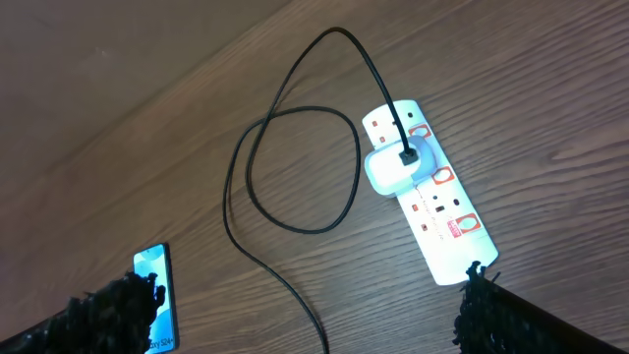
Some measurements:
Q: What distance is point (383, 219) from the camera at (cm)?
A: 37.6
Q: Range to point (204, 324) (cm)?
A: 45.6
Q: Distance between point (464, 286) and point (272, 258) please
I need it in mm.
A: 234
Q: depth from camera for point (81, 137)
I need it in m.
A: 0.660
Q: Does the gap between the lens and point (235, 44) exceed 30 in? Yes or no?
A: No.
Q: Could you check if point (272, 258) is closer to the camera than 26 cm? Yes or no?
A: No.
